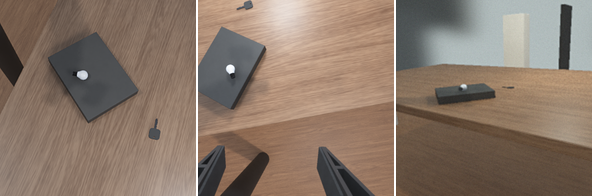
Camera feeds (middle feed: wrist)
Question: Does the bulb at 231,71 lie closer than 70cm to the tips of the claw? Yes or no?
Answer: Yes.

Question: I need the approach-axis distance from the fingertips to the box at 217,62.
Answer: 13.8in.

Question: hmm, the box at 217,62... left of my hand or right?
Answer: Left.

